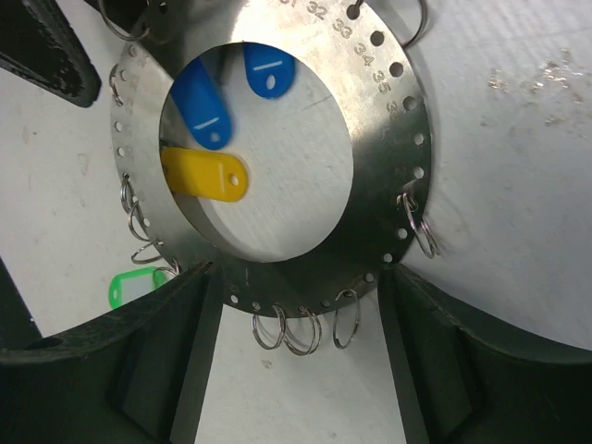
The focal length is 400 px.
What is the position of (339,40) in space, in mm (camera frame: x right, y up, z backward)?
(15, 61, -134)

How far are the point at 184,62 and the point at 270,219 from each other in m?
0.072

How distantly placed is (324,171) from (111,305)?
0.164 meters

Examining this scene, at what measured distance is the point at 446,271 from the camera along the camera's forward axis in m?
0.139

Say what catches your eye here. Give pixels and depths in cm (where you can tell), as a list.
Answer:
- yellow tag (208, 177): 17.9 cm
- keyring (420, 229)

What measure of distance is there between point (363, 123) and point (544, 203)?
62mm

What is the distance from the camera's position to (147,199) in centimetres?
19.0

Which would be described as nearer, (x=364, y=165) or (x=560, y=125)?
(x=560, y=125)

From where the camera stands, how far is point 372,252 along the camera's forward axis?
0.489ft

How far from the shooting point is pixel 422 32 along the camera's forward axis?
0.415ft

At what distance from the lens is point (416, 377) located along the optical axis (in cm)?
10.2

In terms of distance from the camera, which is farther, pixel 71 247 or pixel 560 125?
pixel 71 247

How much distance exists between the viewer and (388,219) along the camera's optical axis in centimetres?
14.3

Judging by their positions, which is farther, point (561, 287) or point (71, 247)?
point (71, 247)

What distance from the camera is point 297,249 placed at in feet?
0.556

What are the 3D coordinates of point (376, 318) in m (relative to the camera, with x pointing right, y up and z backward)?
(0.032, -0.038, -0.158)

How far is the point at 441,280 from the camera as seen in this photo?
0.141m

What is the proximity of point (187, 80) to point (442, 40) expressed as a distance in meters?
0.101
